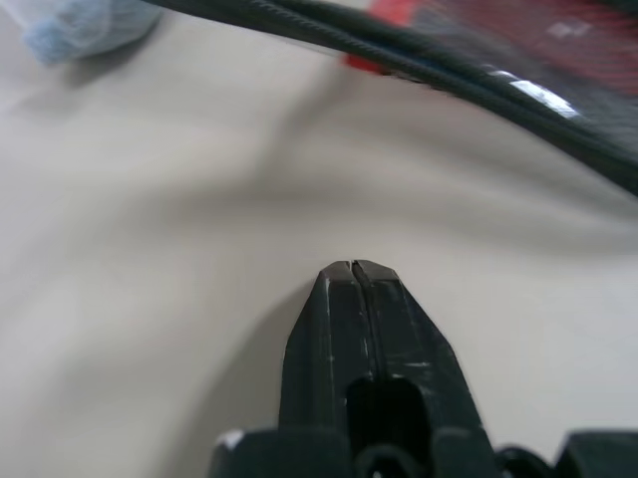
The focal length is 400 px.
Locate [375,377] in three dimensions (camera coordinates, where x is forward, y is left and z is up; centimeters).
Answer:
(5.9, -0.9, -2.1)

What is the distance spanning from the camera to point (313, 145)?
122 millimetres

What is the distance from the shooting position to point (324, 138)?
12.3 centimetres

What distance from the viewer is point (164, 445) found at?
83 millimetres

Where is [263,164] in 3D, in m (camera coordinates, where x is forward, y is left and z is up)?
(0.120, 0.017, 0.023)

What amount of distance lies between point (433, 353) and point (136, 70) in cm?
14.7

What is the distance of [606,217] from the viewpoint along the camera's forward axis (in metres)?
0.11

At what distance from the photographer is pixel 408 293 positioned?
0.248ft

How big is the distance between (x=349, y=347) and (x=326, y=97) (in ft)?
0.31

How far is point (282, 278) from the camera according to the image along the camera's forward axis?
0.330 ft

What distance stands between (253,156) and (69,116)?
0.07 m

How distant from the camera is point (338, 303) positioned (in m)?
0.07

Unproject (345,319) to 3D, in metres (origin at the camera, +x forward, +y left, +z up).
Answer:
(0.068, -0.005, -0.013)

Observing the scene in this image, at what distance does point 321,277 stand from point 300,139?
0.195 ft

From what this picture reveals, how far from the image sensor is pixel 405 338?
65 mm

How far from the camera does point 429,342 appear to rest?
0.213 feet

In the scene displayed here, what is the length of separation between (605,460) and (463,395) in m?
0.02
